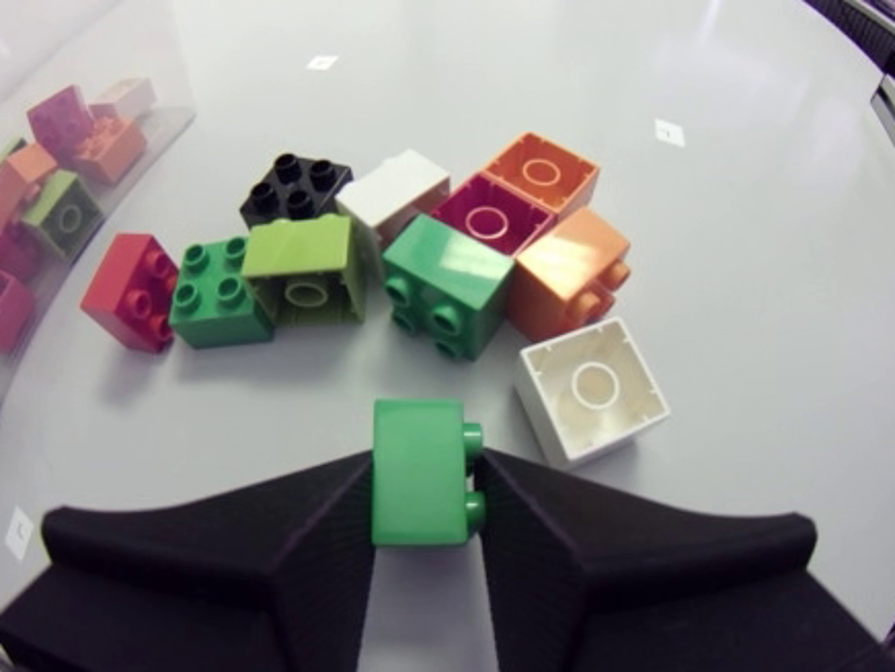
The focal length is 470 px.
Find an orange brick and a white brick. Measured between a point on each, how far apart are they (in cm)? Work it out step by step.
Orange brick: pixel (571, 272), depth ≈ 12.0 cm
White brick: pixel (590, 395), depth ≈ 11.5 cm
Difference in the image plane ≈ 3.3 cm
Depth difference = 12.0 - 11.5 = 0.5 cm
Straight-line distance = √(difference in the image plane² + depth difference²) = √(3.3² + 0.5²) = 3.3 cm
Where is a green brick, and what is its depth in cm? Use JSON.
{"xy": [419, 453], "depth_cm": 9.7}
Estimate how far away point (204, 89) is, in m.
0.235
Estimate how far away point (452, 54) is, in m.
0.231
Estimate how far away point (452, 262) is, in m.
0.122
